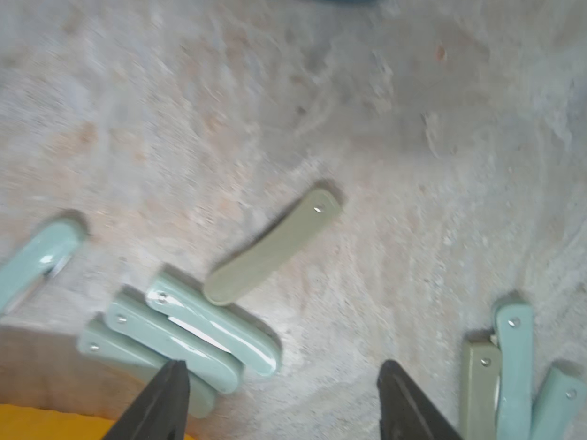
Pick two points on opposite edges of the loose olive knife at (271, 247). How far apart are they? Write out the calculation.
True size ≈ 10.6 cm
Edge pixels: (208, 300), (334, 196)
Size in the image = √((334 - 208)² + (300 - 196)²) = 163 px
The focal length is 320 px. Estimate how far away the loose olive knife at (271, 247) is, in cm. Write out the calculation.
Distance = focal length × true size / size in the image = 320 × 10.6 / 163 = 20.8 cm
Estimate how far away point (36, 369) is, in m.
0.226
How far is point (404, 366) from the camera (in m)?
0.216
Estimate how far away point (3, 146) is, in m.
0.212
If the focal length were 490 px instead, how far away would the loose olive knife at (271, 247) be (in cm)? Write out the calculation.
Distance = focal length × true size / size in the image = 490 × 10.6 / 163 = 31.9 cm
